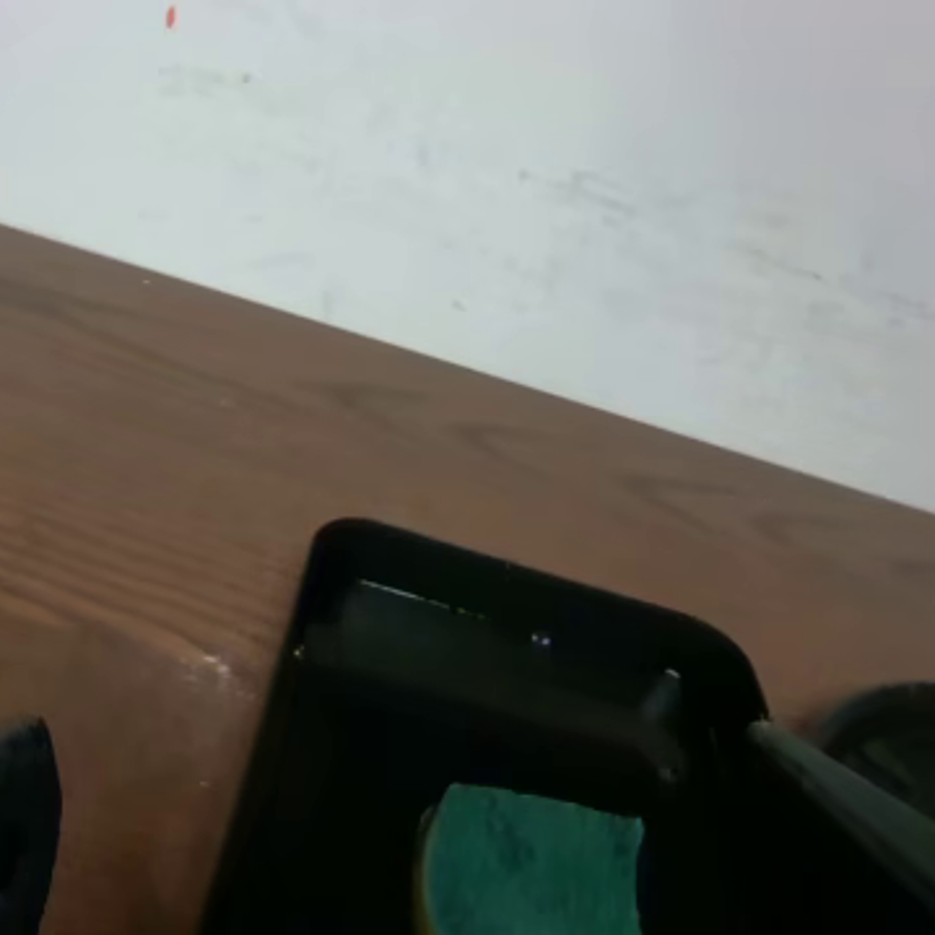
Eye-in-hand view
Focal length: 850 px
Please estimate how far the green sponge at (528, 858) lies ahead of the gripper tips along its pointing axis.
Moving straight along its axis, the tool tip reaches the level of the green sponge at (528, 858) after 10.2 cm.
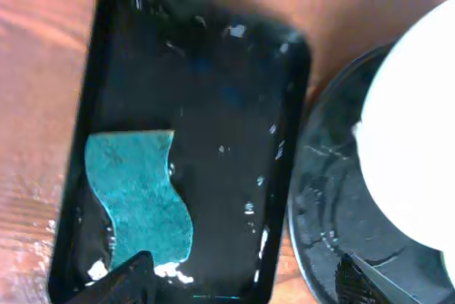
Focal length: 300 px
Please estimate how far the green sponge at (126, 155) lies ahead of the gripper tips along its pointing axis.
Moving straight along its axis, the tool tip reaches the level of the green sponge at (126, 155) after 15.8 cm.
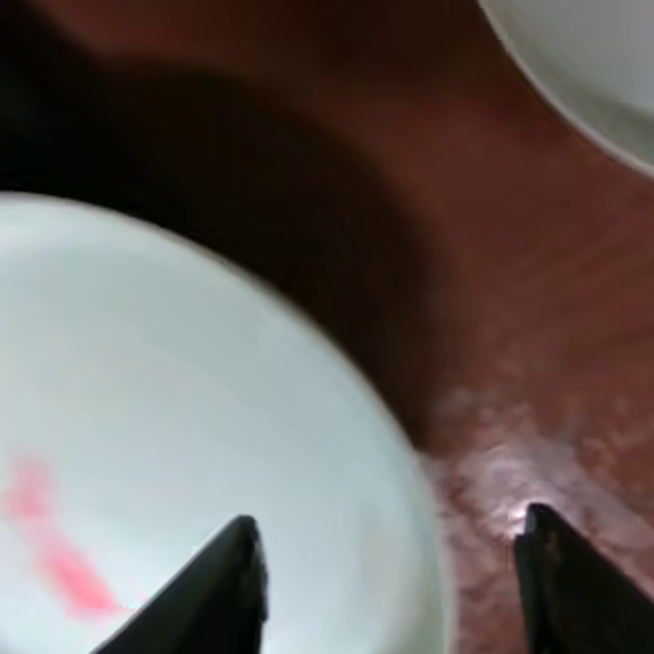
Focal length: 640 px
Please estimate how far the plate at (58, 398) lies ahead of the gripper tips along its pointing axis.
Moving straight along its axis, the tool tip reaches the level of the plate at (58, 398) after 7.4 cm.
